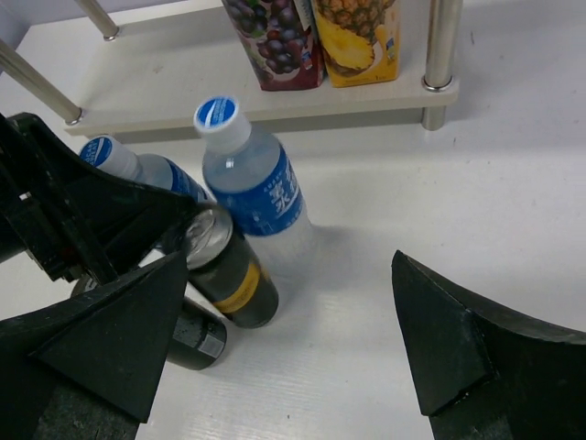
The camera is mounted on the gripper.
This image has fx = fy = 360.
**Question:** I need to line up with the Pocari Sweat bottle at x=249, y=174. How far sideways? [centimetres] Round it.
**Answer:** 3 cm to the left.

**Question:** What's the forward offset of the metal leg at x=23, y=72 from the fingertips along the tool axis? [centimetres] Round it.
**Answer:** Approx. 31 cm.

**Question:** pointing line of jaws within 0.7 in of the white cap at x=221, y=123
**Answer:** No.

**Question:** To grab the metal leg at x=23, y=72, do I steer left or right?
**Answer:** Left.

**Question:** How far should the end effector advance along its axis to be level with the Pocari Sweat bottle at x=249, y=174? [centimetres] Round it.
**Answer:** Approx. 9 cm.

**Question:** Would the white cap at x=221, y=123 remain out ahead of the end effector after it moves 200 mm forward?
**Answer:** No.

